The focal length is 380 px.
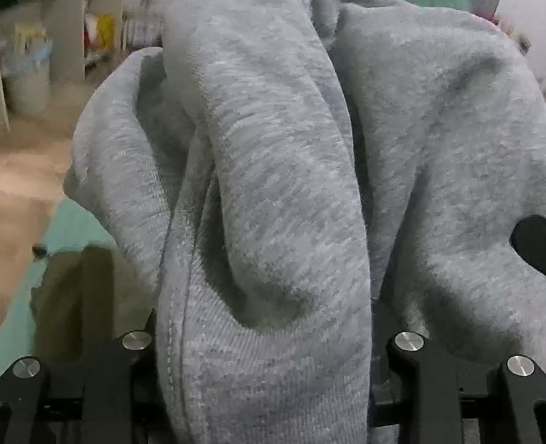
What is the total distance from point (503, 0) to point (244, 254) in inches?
89.44

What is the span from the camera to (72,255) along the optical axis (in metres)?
0.330

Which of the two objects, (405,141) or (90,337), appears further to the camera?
(90,337)

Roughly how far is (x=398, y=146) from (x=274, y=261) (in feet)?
0.228

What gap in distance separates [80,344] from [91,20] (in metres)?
1.564

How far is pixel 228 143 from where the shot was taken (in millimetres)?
80

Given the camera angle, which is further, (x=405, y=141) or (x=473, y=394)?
(x=405, y=141)

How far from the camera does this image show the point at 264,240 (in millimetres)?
75

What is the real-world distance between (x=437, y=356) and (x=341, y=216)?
1.57 inches

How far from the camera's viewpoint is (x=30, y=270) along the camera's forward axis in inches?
14.41

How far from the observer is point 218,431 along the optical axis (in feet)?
0.220

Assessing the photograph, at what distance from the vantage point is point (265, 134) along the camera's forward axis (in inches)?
3.19

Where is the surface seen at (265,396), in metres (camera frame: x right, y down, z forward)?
(-0.001, 0.034, 0.069)

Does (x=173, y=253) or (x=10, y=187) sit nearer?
(x=173, y=253)

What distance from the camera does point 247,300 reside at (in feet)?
0.258

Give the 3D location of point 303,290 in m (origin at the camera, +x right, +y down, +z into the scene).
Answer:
(0.006, 0.013, 0.073)

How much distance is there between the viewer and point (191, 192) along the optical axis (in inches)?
3.50

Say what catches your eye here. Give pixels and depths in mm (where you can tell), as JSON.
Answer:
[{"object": "olive garment", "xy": [72, 308], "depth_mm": 283}, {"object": "grey sweatshirt", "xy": [338, 148]}]
